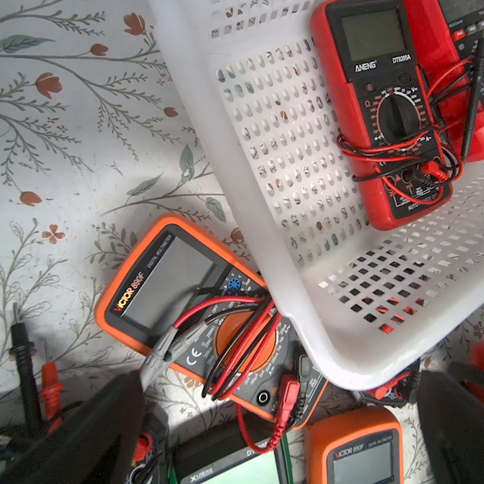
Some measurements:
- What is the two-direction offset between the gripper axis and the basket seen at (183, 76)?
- Left 42 millimetres; up 82 millimetres
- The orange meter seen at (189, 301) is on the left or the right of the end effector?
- Left
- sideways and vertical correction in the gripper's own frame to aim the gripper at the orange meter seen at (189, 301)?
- Left 56 millimetres; down 42 millimetres
